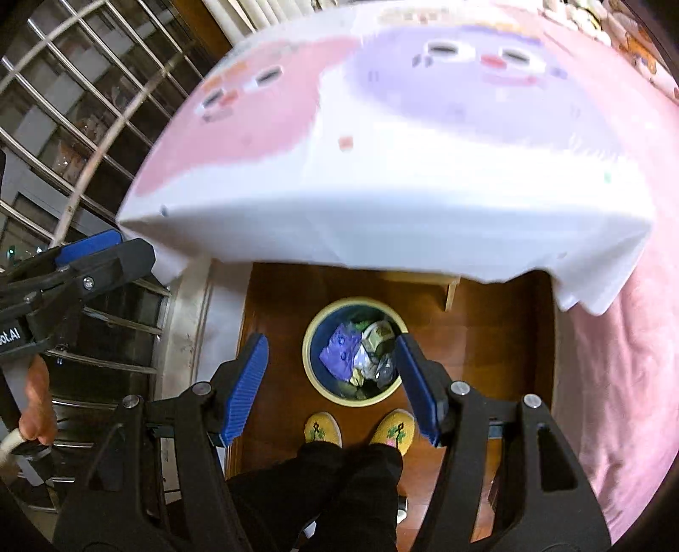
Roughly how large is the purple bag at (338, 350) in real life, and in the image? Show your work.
Real size ≈ 13.5 cm
Endpoints: (332, 375), (346, 323)
Size in the image = √((346 − 332)² + (375 − 323)²) = 54 px
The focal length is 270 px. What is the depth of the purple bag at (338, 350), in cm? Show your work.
Distance = focal length × real size ÷ size in the image = 270 × 13.5 ÷ 54 = 67.5 cm
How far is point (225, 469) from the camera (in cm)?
65.2
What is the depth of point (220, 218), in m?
0.238
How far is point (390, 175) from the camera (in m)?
0.175
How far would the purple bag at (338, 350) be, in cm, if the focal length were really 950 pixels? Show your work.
Distance = focal length × real size ÷ size in the image = 950 × 13.5 ÷ 54 = 237.5 cm
